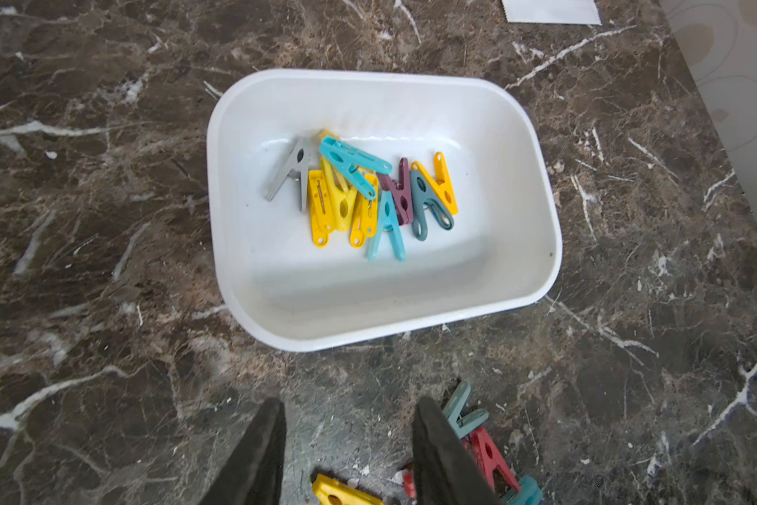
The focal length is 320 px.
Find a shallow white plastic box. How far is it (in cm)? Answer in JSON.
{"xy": [309, 296], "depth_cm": 24.4}
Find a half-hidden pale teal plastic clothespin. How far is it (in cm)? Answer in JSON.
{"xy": [389, 226], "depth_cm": 26.5}
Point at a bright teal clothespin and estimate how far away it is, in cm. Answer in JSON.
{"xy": [456, 407], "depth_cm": 25.0}
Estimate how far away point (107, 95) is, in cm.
23.5
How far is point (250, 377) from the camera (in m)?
0.226
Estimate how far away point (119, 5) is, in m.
0.250
